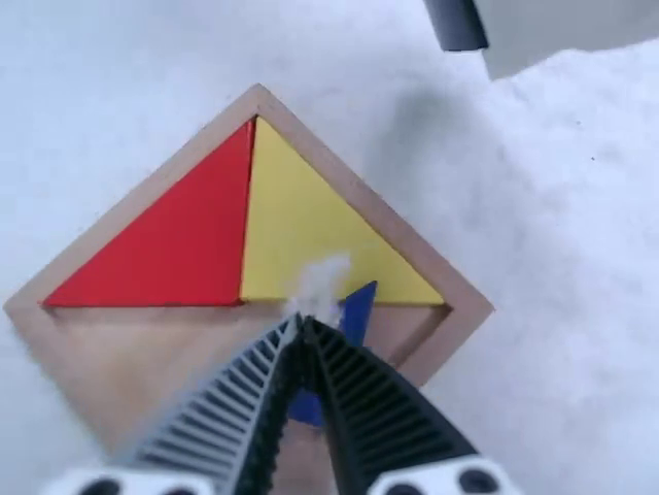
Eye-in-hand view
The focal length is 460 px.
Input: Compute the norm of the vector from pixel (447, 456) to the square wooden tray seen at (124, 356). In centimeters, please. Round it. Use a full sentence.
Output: Pixel (447, 456) and the square wooden tray seen at (124, 356) are 13 cm apart.
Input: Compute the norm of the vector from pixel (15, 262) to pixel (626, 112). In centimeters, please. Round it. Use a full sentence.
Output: Pixel (15, 262) and pixel (626, 112) are 24 cm apart.
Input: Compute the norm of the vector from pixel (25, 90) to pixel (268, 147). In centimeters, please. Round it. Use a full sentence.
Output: Pixel (25, 90) and pixel (268, 147) are 11 cm apart.
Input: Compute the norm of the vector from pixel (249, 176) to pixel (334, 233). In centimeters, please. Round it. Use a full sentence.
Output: Pixel (249, 176) and pixel (334, 233) are 4 cm apart.
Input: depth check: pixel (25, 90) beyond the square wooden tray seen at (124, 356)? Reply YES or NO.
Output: YES
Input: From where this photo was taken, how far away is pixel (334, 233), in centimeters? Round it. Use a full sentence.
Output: In camera coordinates, pixel (334, 233) has a depth of 17 cm.
